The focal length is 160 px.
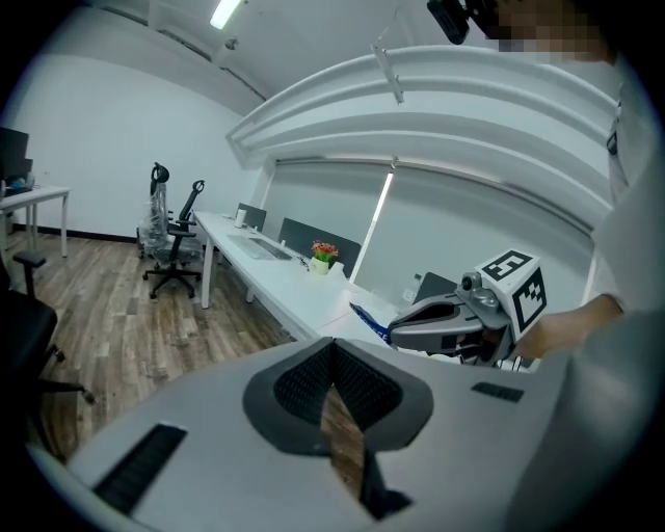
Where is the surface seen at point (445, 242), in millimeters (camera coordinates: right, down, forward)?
(770, -138, 933)

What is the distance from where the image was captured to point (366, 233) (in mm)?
1272

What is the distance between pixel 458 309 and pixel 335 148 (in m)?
1.666

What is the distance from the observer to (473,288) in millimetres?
152

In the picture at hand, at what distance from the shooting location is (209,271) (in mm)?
1151

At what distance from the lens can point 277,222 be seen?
1.946 metres

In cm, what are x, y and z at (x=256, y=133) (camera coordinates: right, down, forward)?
(-111.7, -190.3, 178.4)

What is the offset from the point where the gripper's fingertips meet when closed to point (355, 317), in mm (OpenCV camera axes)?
(79, 149, 449)

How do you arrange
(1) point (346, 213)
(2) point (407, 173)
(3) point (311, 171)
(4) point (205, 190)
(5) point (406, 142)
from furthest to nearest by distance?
1. (4) point (205, 190)
2. (3) point (311, 171)
3. (1) point (346, 213)
4. (2) point (407, 173)
5. (5) point (406, 142)

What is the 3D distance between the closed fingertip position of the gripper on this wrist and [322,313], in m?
0.423

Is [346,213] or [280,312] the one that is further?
[346,213]

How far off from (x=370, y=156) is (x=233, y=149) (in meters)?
2.442

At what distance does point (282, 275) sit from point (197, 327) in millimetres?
985

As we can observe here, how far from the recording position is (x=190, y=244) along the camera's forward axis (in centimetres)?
124.7

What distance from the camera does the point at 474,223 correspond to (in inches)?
32.34

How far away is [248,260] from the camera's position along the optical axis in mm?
740

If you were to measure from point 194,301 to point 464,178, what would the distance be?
2496mm

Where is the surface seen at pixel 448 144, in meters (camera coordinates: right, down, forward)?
(0.769, -0.784, 0.751)

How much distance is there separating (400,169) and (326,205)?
754 millimetres

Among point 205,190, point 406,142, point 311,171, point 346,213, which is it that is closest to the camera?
point 406,142

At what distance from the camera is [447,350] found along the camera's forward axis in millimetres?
134

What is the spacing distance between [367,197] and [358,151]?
468 mm

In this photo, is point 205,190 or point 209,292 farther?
point 205,190

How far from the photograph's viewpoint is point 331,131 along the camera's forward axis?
1.288 meters

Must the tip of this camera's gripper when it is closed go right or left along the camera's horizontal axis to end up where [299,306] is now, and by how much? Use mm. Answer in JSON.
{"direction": "left", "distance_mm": 116}

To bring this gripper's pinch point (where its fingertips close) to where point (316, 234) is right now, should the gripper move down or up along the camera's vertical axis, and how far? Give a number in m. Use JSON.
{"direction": "up", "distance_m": 0.264}

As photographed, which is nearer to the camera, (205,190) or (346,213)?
(346,213)
